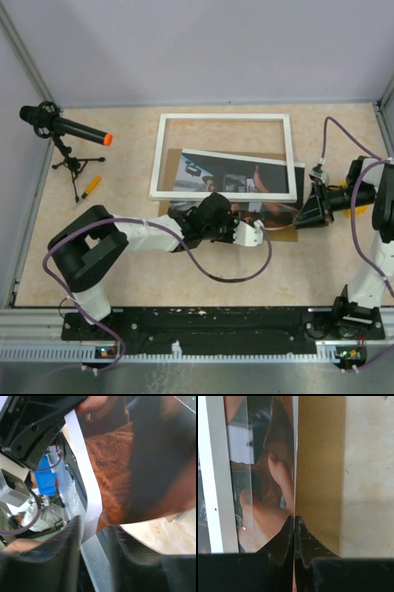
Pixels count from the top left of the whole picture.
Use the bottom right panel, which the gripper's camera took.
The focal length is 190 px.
**Compute the depth of the brown backing board at (x=322, y=456) in camera coordinates. Report lengths in m. Roughly is fine.**
around 0.15 meters

**How much farther off is the surface at (x=218, y=501) than the surface at (x=298, y=452)? Report lengths in m. Roughly is fine.**
around 0.03 meters

**what is distance between the surface at (x=287, y=456) and the brown backing board at (x=322, y=456)
Report lengths in m. Roughly is fine.**
around 0.03 meters

**How far does the camera sit from the surface at (x=218, y=451)? Report lengths in m. Roughly is fine.**
around 0.18 meters

**How much distance separates the camera from the surface at (x=227, y=472)? Report lengths in m. Roughly is fine.**
around 0.19 meters

